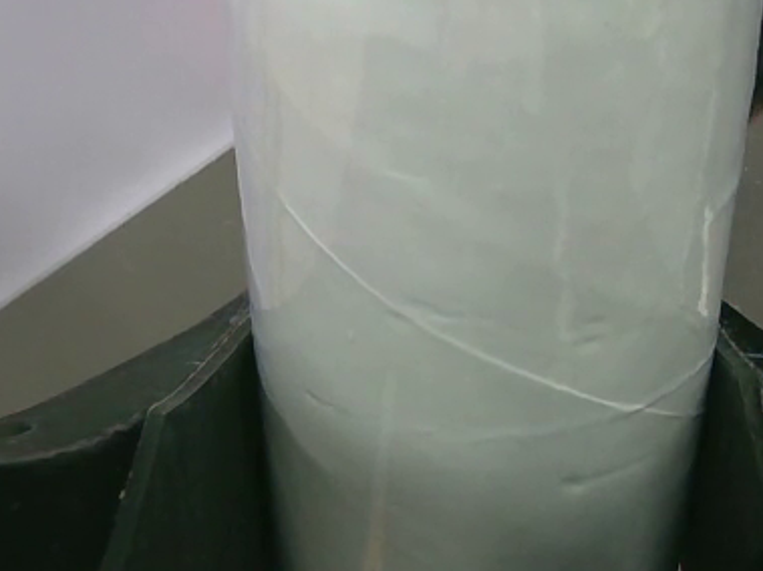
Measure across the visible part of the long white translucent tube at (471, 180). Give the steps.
Real span ≈ 5.2 cm
Edge pixels: (242, 180), (735, 180)
Span in pixels = 735 − 242 = 493 px
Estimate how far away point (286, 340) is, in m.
0.086
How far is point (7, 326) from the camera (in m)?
0.625
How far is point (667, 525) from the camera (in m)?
0.098
